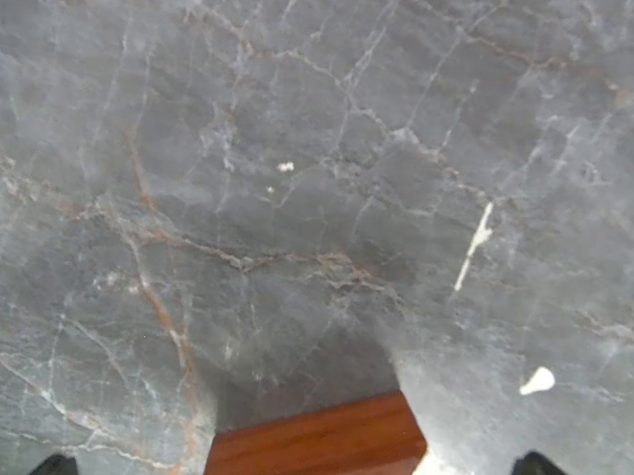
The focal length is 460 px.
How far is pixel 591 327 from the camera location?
14.4 cm

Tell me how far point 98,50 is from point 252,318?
0.084m

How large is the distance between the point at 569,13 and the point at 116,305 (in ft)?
0.495

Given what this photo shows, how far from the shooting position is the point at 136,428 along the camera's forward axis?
0.140 m

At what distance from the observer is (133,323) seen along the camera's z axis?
5.32 inches

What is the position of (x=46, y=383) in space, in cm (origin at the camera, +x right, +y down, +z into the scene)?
(-8.2, 4.1, 13.6)

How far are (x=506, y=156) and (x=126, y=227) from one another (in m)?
0.111

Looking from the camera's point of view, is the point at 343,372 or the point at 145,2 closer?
the point at 145,2

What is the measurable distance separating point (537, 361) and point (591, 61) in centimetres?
8.3

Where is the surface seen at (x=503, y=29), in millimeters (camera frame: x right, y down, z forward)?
(52, -55, 129)

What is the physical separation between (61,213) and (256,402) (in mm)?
78

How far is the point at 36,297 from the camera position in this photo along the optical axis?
13.2 cm

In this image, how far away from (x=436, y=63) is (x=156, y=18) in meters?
0.079

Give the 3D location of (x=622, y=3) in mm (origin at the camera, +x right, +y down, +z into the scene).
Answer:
(84, -61, 130)

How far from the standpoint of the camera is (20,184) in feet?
0.415

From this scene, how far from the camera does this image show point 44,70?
122mm

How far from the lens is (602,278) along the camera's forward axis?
0.142 metres

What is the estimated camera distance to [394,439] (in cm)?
12.1

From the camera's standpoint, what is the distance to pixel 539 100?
0.435 ft
